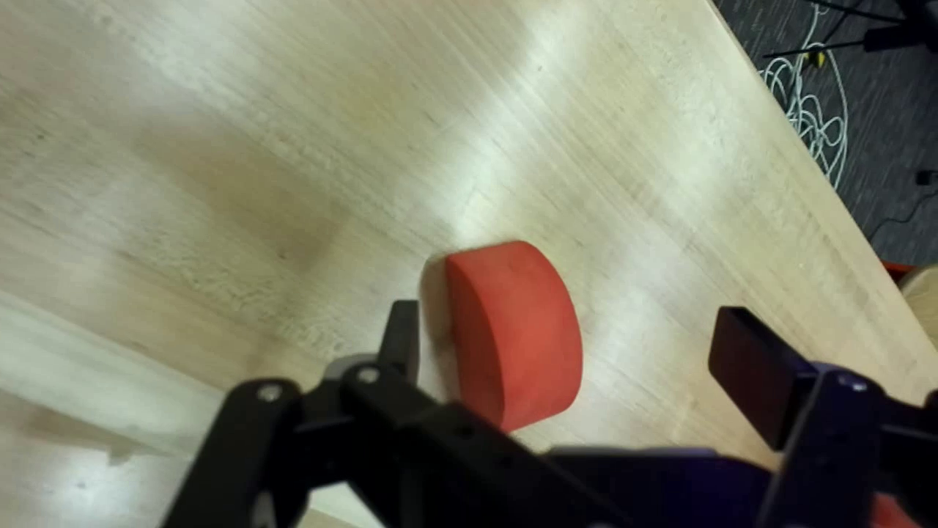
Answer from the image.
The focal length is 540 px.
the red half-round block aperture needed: 2.1 inches
